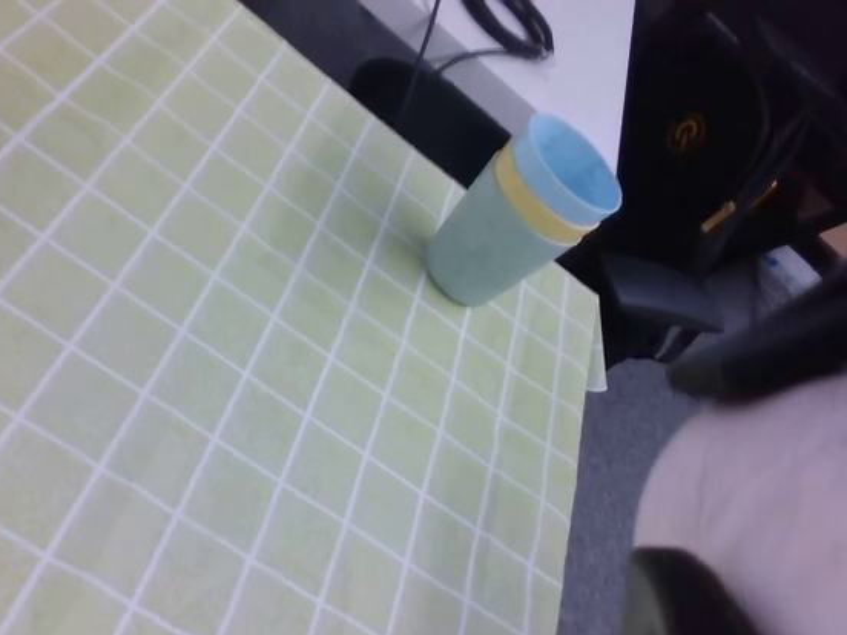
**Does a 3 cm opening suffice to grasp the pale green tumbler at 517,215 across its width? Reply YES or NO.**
NO

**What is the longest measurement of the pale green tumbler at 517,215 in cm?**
12.3

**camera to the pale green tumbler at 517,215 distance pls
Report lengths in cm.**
53.0

